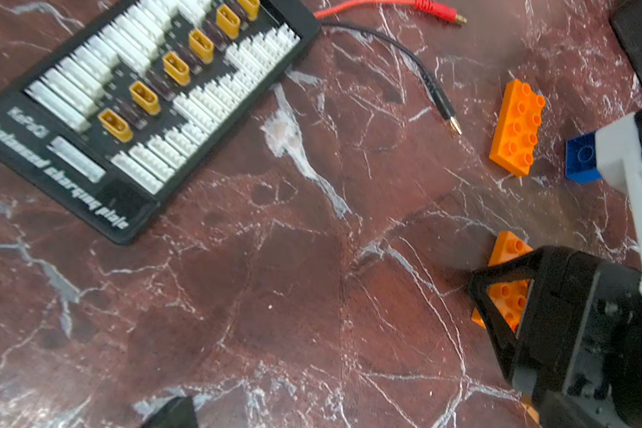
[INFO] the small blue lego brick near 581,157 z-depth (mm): 291
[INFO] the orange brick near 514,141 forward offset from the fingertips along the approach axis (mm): 194
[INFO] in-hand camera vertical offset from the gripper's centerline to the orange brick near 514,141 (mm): 10 up
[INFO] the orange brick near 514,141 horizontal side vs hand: right
